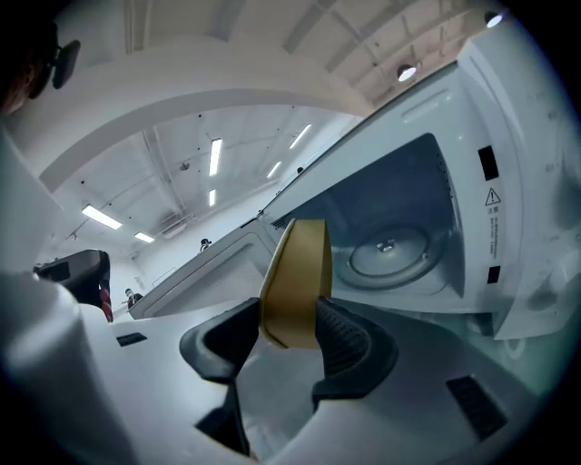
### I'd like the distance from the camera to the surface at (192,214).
About 484 cm.

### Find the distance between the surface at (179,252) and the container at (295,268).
About 633 cm.

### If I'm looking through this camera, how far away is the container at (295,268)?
About 11 cm.

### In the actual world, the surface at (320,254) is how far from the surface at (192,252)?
About 619 cm.

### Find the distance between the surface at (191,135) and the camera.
About 232 cm.

